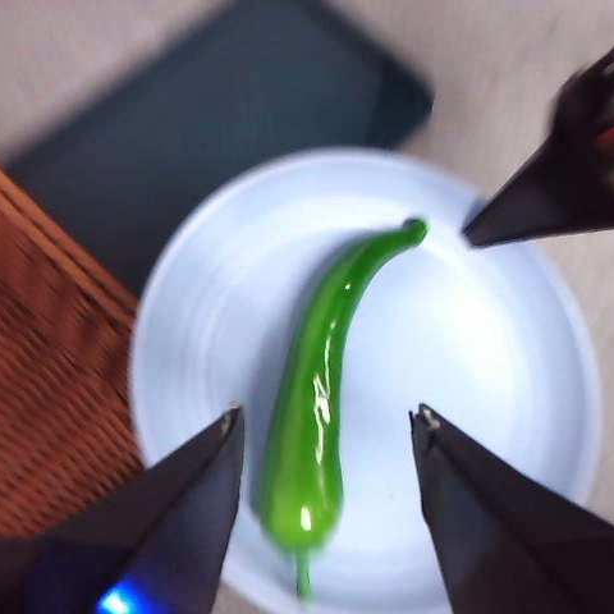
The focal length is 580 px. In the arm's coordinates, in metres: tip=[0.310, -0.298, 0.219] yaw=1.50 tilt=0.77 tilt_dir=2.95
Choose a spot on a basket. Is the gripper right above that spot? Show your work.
Basket: at (23, 438)
Going straight down, the gripper lands at: (289, 502)
Error right in the picture ≈ -0.137 m
Error up in the picture ≈ 0.030 m
Picture right, in the arm's axes = (cos(yaw), sin(yaw)) = (cos(1.50), sin(1.50)) = (0.071, 0.997)
Picture up, in the arm's axes = (-sin(yaw), cos(yaw)) = (-0.997, 0.071)
Move = error right × picture right + error up × picture up = -0.137 × (0.071, 0.997) + 0.030 × (-0.997, 0.071) = (-0.040, -0.134) m
New position = tip + move = (0.310, -0.298) + (-0.040, -0.134) = (0.270, -0.432) m
Length of the move = √((-0.040)² + (-0.134)²) = 0.140 m
Lined up (within 0.02 m)? 0.140 ≥ 0.02, so no
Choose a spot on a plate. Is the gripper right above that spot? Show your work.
Plate: at (467, 331)
Going straight down, the gripper lands at: (289, 502)
Error right in the picture ≈ 0.104 m
Error up in the picture ≈ 0.098 m
Picture right, in the arm's axes = (cos(yaw), sin(yaw)) = (cos(1.50), sin(1.50)) = (0.071, 0.997)
Picture up, in the arm's axes = (-sin(yaw), cos(yaw)) = (-0.997, 0.071)
Move = error right × picture right + error up × picture up = 0.104 × (0.071, 0.997) + 0.098 × (-0.997, 0.071) = (-0.090, 0.111) m
New position = tip + move = (0.310, -0.298) + (-0.090, 0.111) = (0.220, -0.187) m
Length of the move = √((-0.090)² + 0.111²) = 0.143 m
Lined up (within 0.02 m)? 0.143 ≥ 0.02, so no
